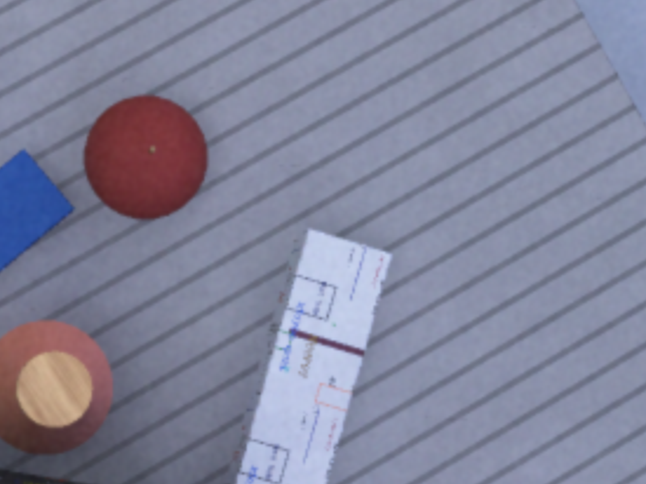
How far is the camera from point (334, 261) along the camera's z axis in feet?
3.323

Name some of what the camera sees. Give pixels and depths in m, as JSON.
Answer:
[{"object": "bottle", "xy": [45, 388], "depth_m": 0.791}]

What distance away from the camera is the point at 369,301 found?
1.015 m

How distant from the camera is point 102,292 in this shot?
102.8 cm

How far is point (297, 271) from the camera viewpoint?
1.010 meters

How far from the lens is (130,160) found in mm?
978
